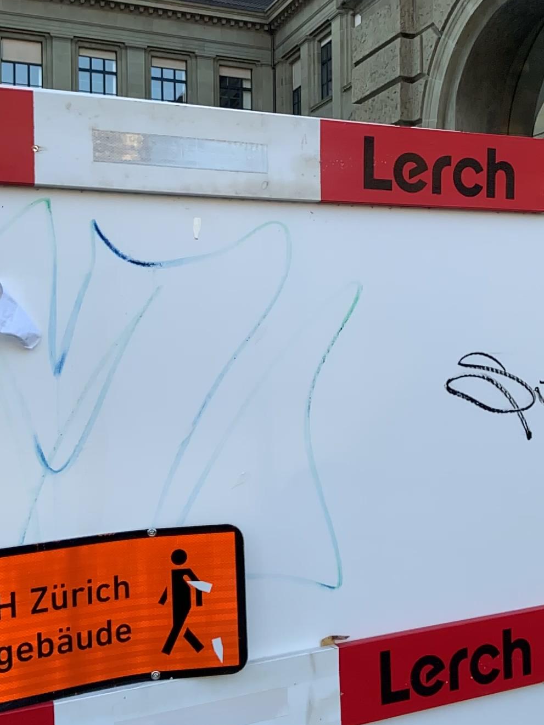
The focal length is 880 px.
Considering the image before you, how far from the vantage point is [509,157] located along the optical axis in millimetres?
1708

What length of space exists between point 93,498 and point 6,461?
151mm

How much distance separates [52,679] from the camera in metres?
1.42

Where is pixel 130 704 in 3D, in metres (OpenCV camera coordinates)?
(-0.23, 0.55, 1.46)

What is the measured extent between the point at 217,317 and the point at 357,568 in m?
0.53

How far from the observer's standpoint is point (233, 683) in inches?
59.7

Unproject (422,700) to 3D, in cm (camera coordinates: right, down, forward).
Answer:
(28, 63, 167)

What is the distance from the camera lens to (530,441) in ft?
5.84

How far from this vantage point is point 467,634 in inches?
66.8

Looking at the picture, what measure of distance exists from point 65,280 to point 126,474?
0.33 metres

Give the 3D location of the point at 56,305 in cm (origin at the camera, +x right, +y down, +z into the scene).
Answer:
(-35, -9, 142)

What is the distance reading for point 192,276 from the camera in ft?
4.90

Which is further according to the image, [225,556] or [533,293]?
[533,293]

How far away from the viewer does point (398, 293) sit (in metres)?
1.66

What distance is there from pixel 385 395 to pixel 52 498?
63cm

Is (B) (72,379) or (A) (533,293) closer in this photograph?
(B) (72,379)

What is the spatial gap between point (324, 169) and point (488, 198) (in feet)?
1.18

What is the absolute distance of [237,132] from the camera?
1500 millimetres

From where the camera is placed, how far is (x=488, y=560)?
1745mm

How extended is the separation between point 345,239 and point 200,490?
1.71 feet

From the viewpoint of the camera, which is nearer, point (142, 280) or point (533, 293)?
point (142, 280)
